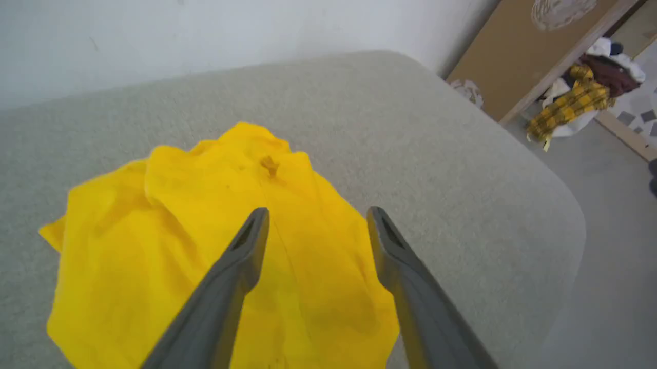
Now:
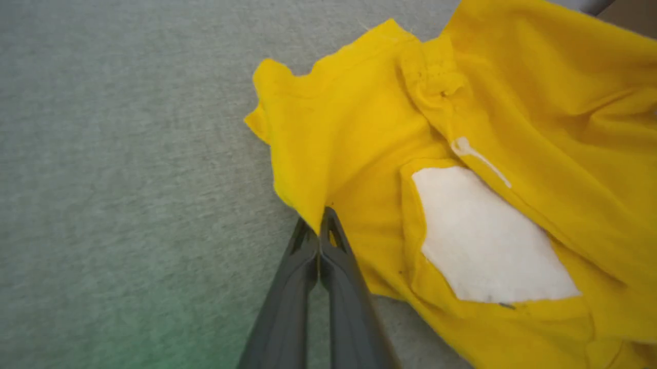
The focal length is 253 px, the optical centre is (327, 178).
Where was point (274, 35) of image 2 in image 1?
[185, 113]
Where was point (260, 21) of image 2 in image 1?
[176, 105]
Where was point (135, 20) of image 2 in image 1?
[91, 118]
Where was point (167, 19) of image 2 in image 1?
[112, 114]
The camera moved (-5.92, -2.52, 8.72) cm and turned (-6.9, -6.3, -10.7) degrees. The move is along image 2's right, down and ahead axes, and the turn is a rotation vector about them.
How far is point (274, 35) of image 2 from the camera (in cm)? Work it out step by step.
In image 1: (185, 113)
Lens distortion: small
Corrected for the turn = (185, 113) rotated by (6.9, 6.3, 10.7) degrees = (231, 61)
Parallax in x = 231 - 274 = -43 px
Pixels from centre = 231 - 327 = -96 px
Depth = (focal length * move right - pixels from centre * move ahead) / parallax = (253 * (-5.92) - (-96) * 8.72) / (-43) = (-1497.76 - (-837.12)) / (-43) = -660.64 / (-43) = 15.4 cm
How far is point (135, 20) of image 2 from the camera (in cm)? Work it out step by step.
In image 1: (91, 118)
Lens distortion: too large to triangulate
Depth ≈ 13.4 cm
